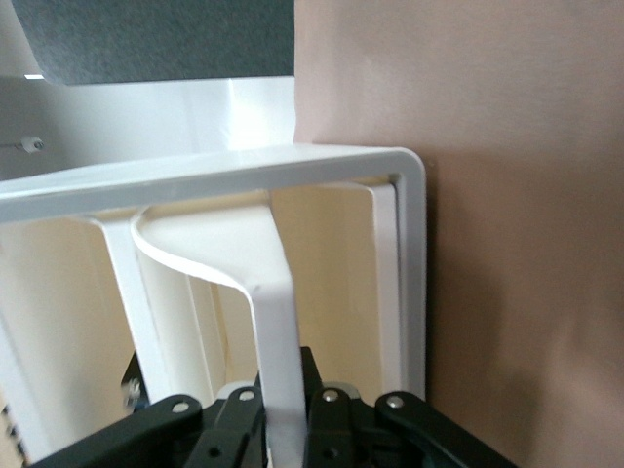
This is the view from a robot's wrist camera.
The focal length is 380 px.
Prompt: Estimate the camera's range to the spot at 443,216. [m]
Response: 0.198 m

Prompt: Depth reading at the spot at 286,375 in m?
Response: 0.115 m

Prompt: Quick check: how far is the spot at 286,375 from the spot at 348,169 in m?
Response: 0.106 m

